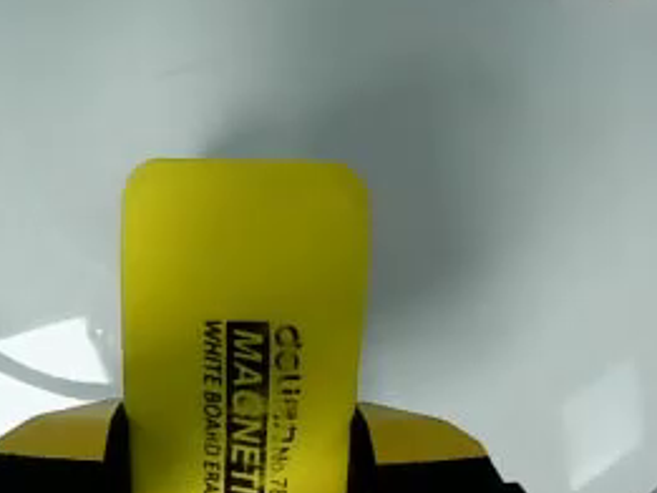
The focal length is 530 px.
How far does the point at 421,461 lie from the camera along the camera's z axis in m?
0.084

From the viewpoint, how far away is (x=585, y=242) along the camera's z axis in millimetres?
201

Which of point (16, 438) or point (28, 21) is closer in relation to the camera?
point (16, 438)

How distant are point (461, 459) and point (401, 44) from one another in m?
0.143

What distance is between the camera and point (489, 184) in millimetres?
188

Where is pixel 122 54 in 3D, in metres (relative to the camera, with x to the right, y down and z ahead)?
(-0.066, -0.062, 0.155)

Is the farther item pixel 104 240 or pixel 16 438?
pixel 104 240

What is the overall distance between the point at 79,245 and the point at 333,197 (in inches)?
3.84

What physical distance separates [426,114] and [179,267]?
120mm

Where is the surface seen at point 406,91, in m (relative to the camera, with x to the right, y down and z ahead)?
(0.028, -0.053, 0.179)

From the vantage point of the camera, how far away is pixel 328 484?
9.8 cm

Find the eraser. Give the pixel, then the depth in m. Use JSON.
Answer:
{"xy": [247, 368], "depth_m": 0.095}

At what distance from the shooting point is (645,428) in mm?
217

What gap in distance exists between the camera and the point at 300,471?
9.7 centimetres

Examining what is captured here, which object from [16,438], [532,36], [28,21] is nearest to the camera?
[16,438]

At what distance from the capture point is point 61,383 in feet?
0.505

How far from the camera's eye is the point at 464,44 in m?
0.185

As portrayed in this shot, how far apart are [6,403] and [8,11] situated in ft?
0.447
